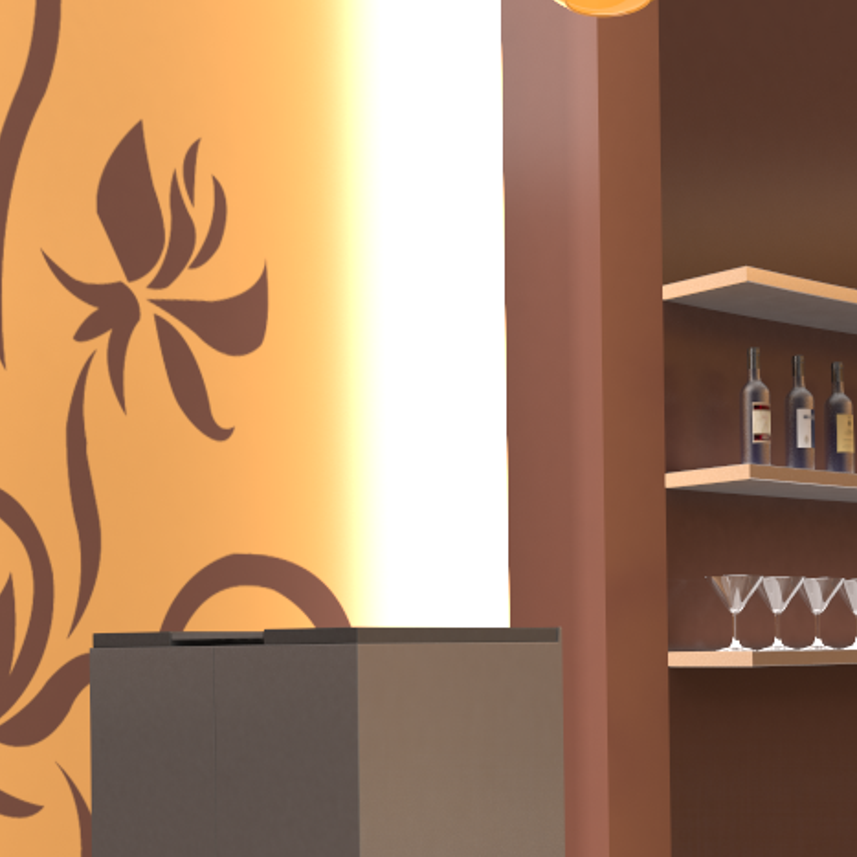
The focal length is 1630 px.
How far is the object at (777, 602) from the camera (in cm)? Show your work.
Edges: (781, 576), (778, 650)
True size ≈ 18.0 cm
Size in the image = √((781 - 778)² + (650 - 576)²) = 74 px
Distance = focal length · true size / size in the image = 1630 · 18.0 / 74 = 396.5 cm
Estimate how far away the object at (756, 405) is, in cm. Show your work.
Edges: (756, 348), (756, 464)
True size ≈ 27.6 cm
Size in the image = 464 - 348 = 116 px
Distance = focal length · true size / size in the image = 1630 · 27.6 / 116 = 387.8 cm
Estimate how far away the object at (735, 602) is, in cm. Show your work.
Edges: (717, 575), (739, 650)
True size ≈ 18.2 cm
Size in the image = √((739 - 717)² + (650 - 575)²) = 78 px
Distance = focal length · true size / size in the image = 1630 · 18.2 / 78 = 380.3 cm
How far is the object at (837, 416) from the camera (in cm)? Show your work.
Edges: (837, 361), (840, 471)
True size ≈ 27.7 cm
Size in the image = √((840 - 837)² + (471 - 361)²) = 110 px
Distance = focal length · true size / size in the image = 1630 · 27.7 / 110 = 410.5 cm
